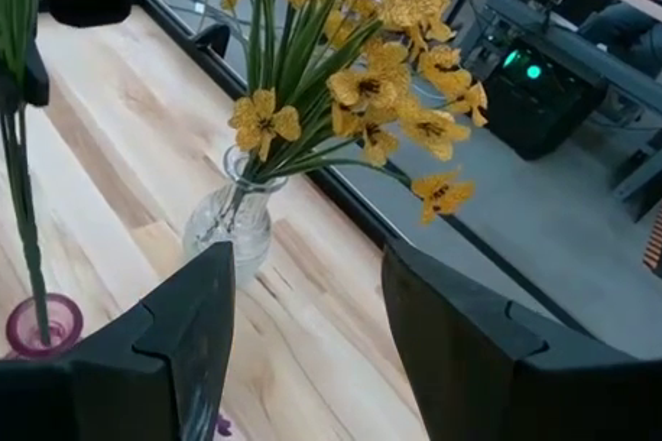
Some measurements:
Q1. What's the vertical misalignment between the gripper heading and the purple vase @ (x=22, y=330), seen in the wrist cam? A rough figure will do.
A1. Aligning the fingers with the purple vase @ (x=22, y=330), as seen in the wrist camera, takes a vertical move of 10 cm down.

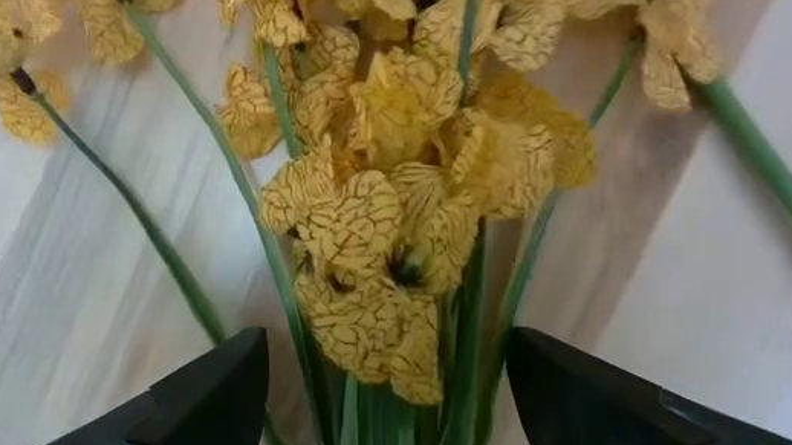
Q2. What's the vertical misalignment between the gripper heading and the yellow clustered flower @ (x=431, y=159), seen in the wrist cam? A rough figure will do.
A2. Aligning the fingers with the yellow clustered flower @ (x=431, y=159), as seen in the wrist camera, takes a vertical move of 4 cm up.

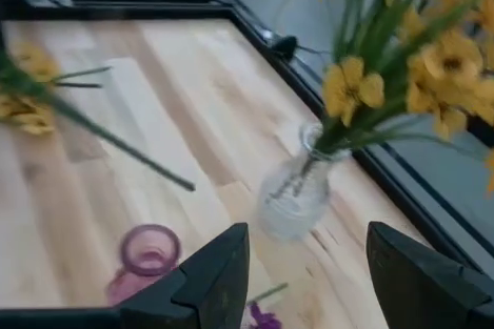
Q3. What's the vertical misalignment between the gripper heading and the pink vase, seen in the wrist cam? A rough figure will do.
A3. Aligning the fingers with the pink vase, as seen in the wrist camera, takes a vertical move of 6 cm down.

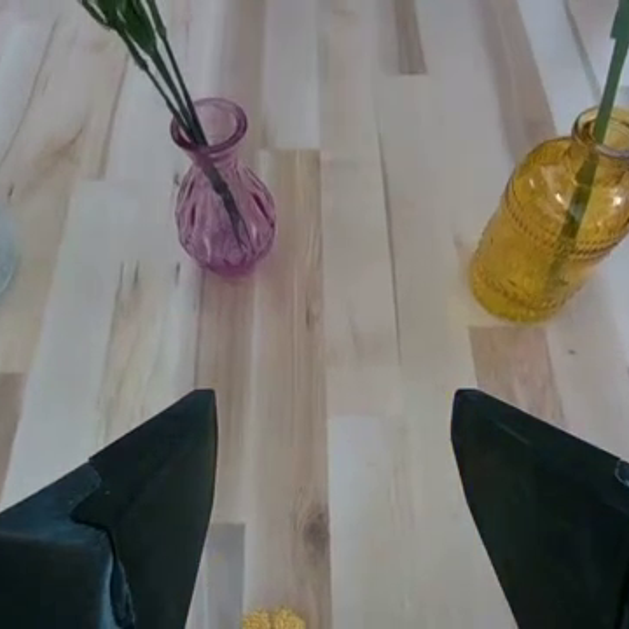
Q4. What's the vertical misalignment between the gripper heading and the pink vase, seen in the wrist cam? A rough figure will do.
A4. Aligning the fingers with the pink vase, as seen in the wrist camera, takes a vertical move of 1 cm up.

